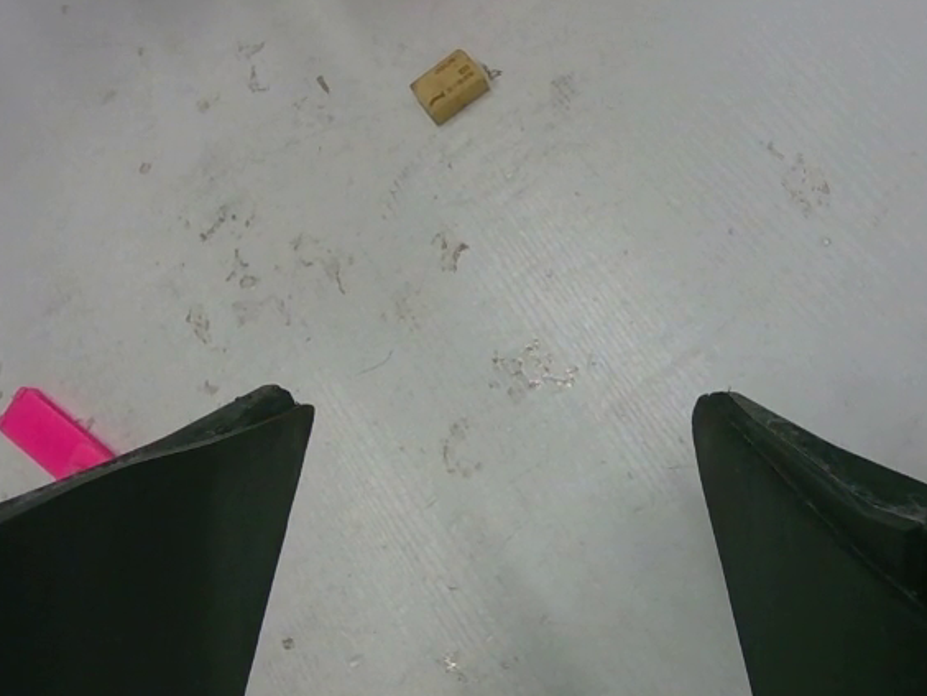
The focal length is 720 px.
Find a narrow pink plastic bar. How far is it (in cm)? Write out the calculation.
Position in the image: (35, 423)
Edge pixels: (34, 459), (69, 418)
Span in pixels = √((69 − 34)² + (459 − 418)²) = 54 px
Real span ≈ 2.6 cm
Depth = focal length × real span ÷ span in pixels = 720 × 2.6 ÷ 54 = 34.7 cm
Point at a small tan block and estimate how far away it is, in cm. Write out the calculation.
Position in the image: (456, 83)
Edge pixels: (424, 106), (480, 65)
Span in pixels = √((480 − 424)² + (106 − 65)²) = 69 px
Real span ≈ 3.4 cm
Depth = focal length × real span ÷ span in pixels = 720 × 3.4 ÷ 69 = 35.5 cm
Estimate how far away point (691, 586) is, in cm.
28.0
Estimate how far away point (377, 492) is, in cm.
31.7
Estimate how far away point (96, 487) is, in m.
0.089
